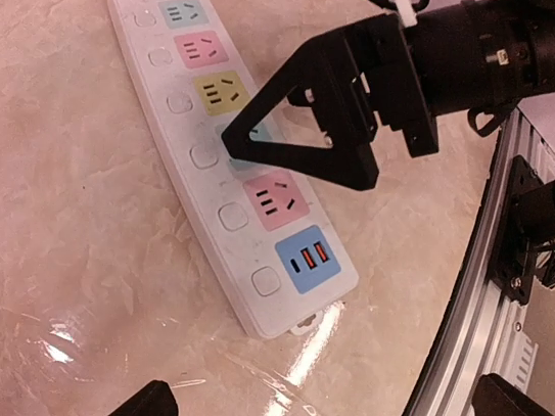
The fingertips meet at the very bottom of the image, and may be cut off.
Prompt: Find the left/right offset of the socket at x=305, y=252 relative to the tips of the gripper.
Response: 0.9 cm left

Prompt: From where this photo was taken, how far away is the socket at x=305, y=252?
Response: About 22.1 cm

